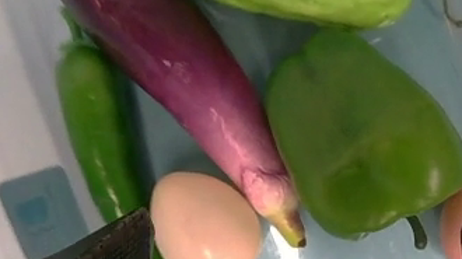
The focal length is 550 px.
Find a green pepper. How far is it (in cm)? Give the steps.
Pixel: (373, 151)
Endpoints: (304, 203), (420, 87)
Apparent span = sqrt((420 - 304)^2 + (203 - 87)^2) = 164 px
Real span ≈ 7.0 cm
Distance = focal length * real span / apparent span = 550 * 7.0 / 164 = 23.5 cm
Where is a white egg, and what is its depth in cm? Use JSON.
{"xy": [207, 228], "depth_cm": 24.4}
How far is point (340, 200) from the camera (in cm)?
22.7
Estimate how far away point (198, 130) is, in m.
0.253
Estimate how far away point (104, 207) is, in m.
0.261
